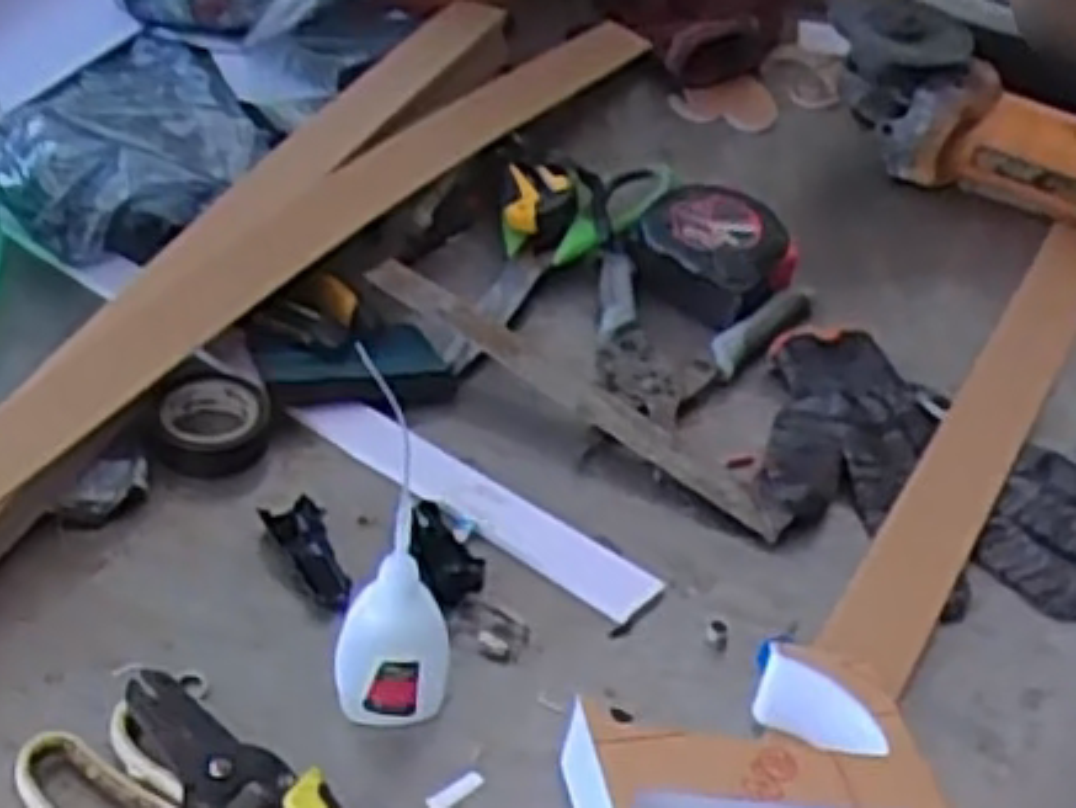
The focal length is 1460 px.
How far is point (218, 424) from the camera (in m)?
0.703
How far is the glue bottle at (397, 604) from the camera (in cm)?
56.8
